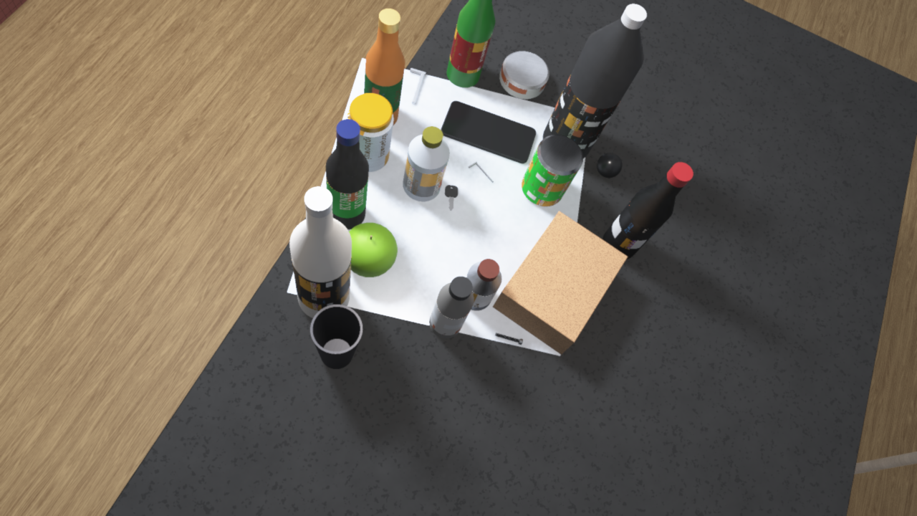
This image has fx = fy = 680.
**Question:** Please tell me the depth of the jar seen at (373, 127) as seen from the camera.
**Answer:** 39.5 inches, roughly.

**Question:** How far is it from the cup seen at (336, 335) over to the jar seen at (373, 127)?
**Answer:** That's roughly 12.1 inches.

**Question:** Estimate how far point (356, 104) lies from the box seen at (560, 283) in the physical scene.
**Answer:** Just about 15.9 inches.

